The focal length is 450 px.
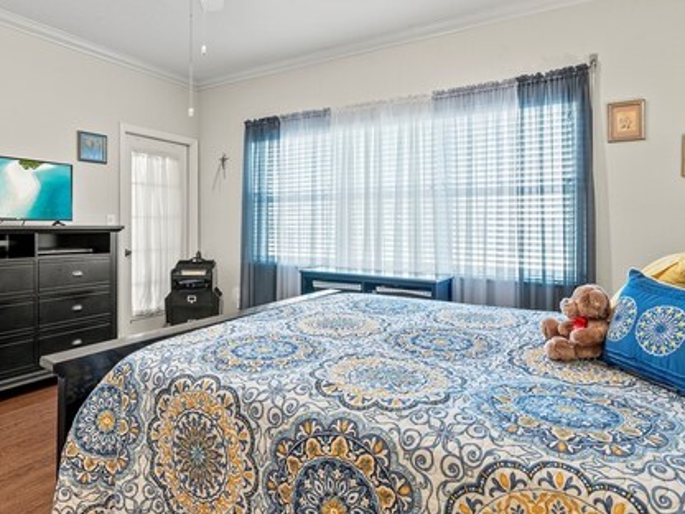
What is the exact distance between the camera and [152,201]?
4334mm

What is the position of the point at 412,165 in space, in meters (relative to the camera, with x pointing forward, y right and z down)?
(3.71, 0.56, -0.76)

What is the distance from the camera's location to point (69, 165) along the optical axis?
3.27 m

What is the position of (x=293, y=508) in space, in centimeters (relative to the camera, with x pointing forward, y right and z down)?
(102, -11, 55)

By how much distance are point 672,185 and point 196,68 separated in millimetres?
3985

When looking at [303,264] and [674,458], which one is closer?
[674,458]

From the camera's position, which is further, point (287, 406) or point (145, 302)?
point (145, 302)

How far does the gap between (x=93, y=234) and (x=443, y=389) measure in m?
3.25

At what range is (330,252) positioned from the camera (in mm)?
4103

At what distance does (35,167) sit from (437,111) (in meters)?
3.07

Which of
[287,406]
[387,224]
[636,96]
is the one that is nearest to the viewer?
[287,406]

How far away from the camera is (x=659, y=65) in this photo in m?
2.92

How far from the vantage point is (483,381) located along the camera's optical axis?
124 centimetres

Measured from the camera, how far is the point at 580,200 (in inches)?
122

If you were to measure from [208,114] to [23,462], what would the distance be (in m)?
3.63

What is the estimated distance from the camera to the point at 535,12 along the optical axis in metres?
3.19

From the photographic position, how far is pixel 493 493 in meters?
0.85

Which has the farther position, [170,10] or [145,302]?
[145,302]

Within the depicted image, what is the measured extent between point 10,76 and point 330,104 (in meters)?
2.56

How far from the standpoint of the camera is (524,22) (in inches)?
128

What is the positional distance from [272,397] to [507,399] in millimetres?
560

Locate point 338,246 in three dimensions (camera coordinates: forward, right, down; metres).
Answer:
(4.05, -0.06, -0.11)

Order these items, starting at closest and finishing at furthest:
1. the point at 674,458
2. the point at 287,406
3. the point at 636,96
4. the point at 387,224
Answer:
the point at 674,458, the point at 287,406, the point at 636,96, the point at 387,224
